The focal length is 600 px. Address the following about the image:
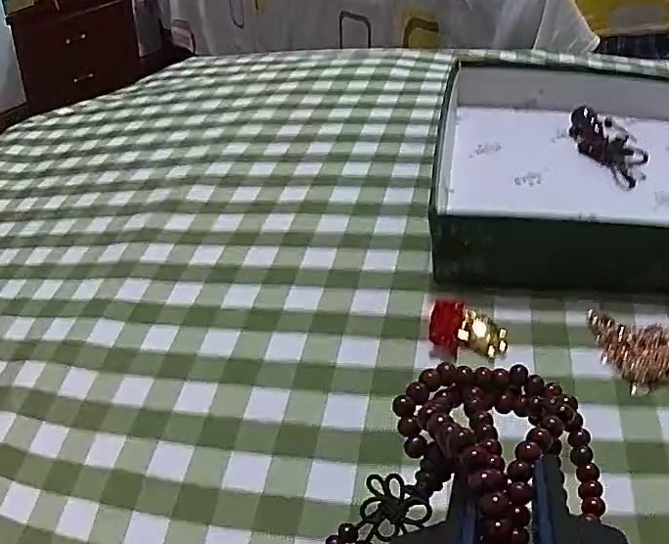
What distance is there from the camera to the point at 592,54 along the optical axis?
0.585m

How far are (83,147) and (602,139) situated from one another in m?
0.381

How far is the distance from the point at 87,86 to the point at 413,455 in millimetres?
2206

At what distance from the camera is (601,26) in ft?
2.006

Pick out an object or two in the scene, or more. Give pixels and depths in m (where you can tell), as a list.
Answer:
- red-and-gold charm (467, 329): 0.222 m
- dark red bead strand (491, 449)

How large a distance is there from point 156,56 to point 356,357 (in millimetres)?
2364

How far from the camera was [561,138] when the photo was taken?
354 millimetres

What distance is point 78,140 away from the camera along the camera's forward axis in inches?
18.10

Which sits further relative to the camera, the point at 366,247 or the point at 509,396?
the point at 366,247

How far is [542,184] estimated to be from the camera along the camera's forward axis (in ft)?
1.008

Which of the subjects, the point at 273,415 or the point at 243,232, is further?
the point at 243,232

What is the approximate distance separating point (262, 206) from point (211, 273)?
0.194 ft

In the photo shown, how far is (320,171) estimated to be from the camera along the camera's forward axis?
34.8cm

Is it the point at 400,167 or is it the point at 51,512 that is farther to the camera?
the point at 400,167

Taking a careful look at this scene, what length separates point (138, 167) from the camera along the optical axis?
15.39 inches

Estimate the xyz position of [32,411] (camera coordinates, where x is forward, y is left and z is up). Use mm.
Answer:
(221, 128, -51)

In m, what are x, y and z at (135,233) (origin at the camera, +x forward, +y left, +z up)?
(0.319, 0.111, 0.022)

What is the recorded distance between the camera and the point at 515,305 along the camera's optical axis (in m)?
0.235
